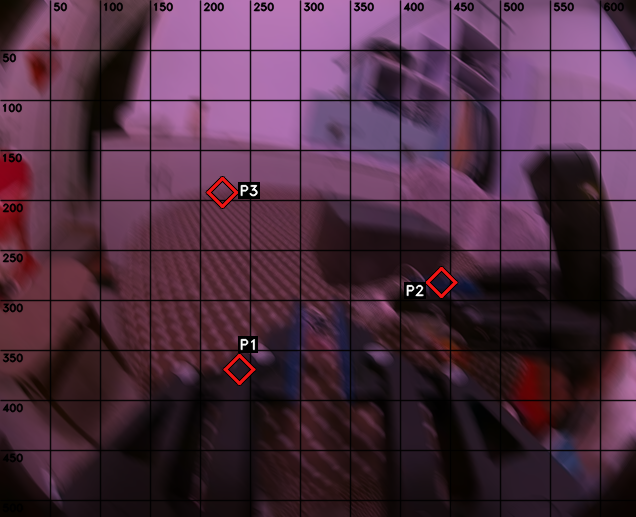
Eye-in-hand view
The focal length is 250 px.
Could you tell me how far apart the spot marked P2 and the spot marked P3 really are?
40.6 cm
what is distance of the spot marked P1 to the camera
6.8 cm
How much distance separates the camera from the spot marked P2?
17.0 cm
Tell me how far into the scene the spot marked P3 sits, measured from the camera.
43.6 cm
